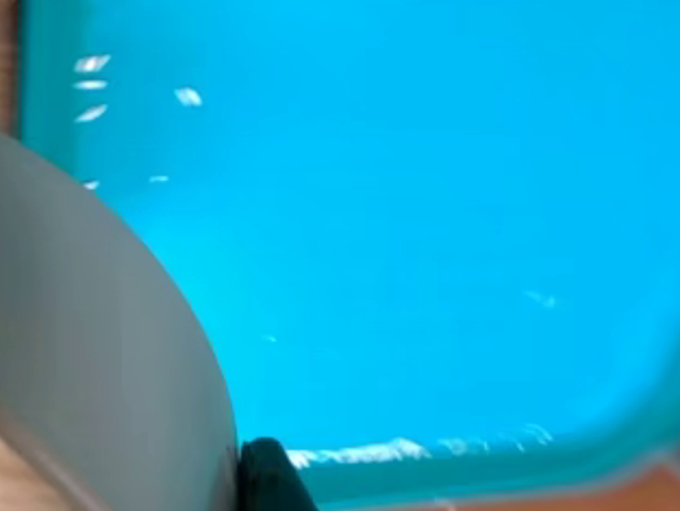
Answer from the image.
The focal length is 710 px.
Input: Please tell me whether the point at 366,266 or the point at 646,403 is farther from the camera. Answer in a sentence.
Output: The point at 646,403 is the farther one.
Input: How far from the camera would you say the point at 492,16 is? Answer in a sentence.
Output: The camera is 234 mm from the point at 492,16.
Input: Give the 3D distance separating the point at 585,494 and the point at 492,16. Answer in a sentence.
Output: My estimate is 264 mm.
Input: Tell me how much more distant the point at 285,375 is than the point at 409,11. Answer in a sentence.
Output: The point at 285,375 is farther by 53 mm.
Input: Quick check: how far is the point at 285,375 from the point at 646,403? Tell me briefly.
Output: Close to 187 mm.
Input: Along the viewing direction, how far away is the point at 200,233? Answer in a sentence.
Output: It's about 231 mm away.
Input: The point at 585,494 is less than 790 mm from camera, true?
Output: Yes
